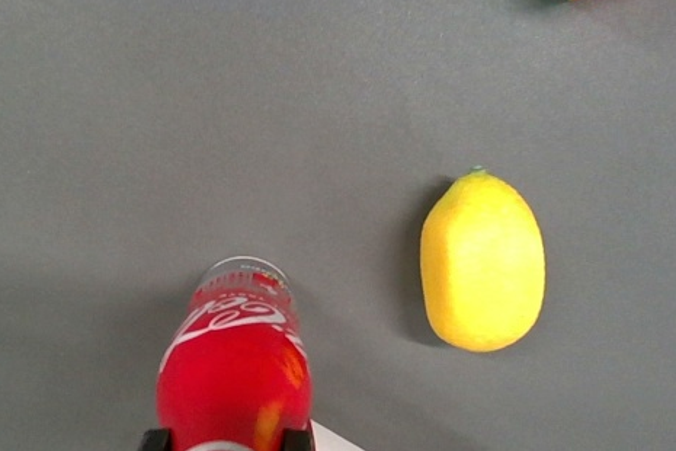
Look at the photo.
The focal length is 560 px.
Query: Camera's view: is leftward or rightward the way to push the yellow lemon seen at (483, 262) so it ends up touching the bottle seen at (231, 355)?
Result: Leftward.
Query: If the camera were level and pointing due north, would the bottle seen at (231, 355) be toward the east or west?
Result: West.
